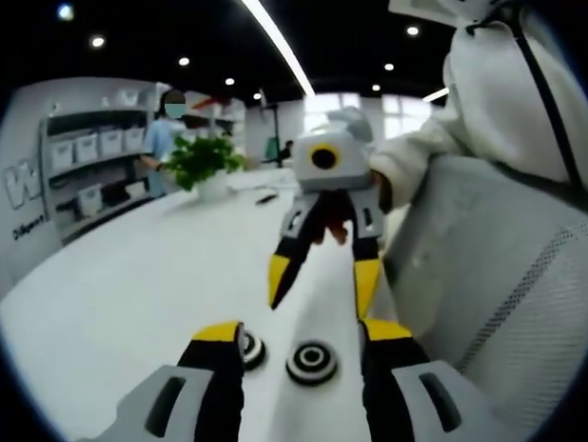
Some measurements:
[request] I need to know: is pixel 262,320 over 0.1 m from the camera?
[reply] yes
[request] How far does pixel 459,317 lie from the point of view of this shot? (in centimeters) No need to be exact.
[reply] Pixel 459,317 sits about 13 cm away.
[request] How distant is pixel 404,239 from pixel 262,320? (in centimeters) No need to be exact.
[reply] Best guess: 24 cm.
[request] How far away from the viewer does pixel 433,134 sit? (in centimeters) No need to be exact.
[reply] Its depth is about 24 cm.
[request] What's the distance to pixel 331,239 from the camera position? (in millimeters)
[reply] Its depth is about 398 mm.
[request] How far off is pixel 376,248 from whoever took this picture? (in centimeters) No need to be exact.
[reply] 16 cm from the camera.
